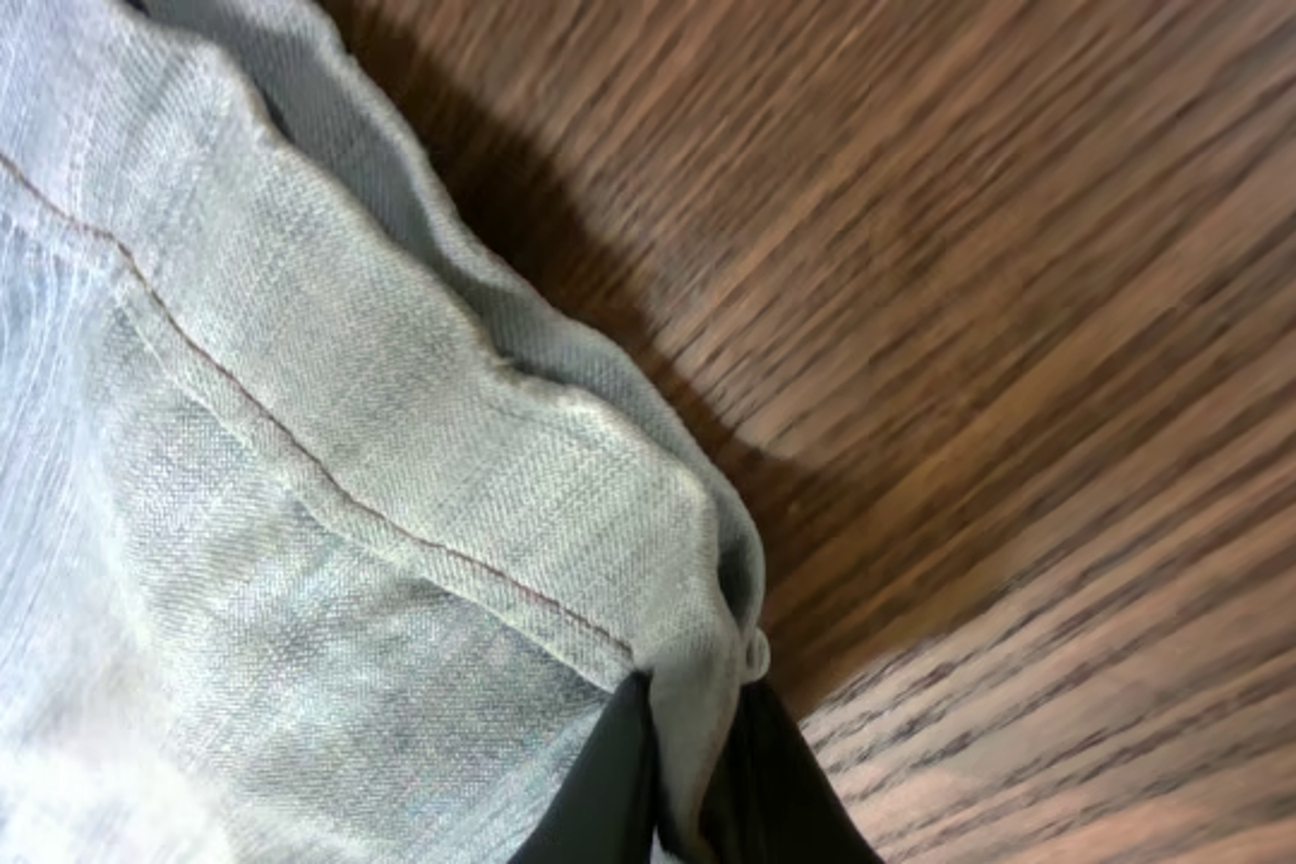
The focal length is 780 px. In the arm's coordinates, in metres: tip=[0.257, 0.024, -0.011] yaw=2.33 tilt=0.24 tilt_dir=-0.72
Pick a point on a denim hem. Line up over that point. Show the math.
Denim hem: pixel (428, 481)
Where the gripper would land: (713, 693)
Gap right in the picture ≈ -0.033 m
Gap up in the picture ≈ 0.028 m
Picture right, in the arm's axes = (cos(yaw), sin(yaw)) = (cos(2.33), sin(2.33)) = (-0.688, 0.725)
Picture up, in the arm's axes = (-sin(yaw), cos(yaw)) = (-0.725, -0.688)
Move = gap right · picture right + gap up · picture up = -0.033 · (-0.688, 0.725) + 0.028 · (-0.725, -0.688) = (0.002, -0.043) m
Goal = tip + move = (0.257, 0.024) + (0.002, -0.043) = (0.259, -0.019) m
Distance to move = √(0.002² + (-0.043)²) = 0.043 m
Lined up already (within 0.02 m)? 0.043 ≥ 0.02, so no
